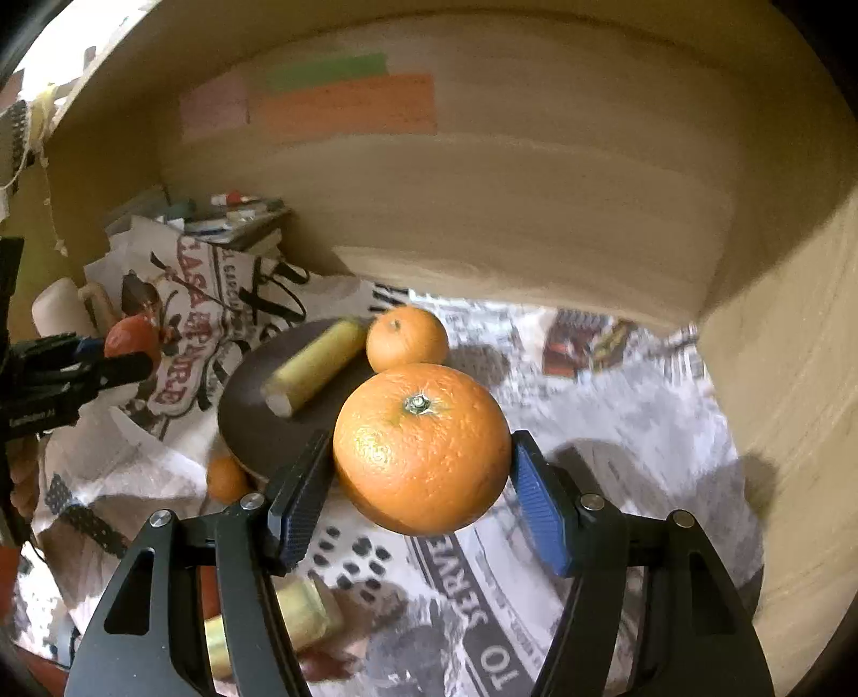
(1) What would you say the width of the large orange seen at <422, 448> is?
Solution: Roughly 5.6cm
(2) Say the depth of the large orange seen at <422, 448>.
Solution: Roughly 9.0cm
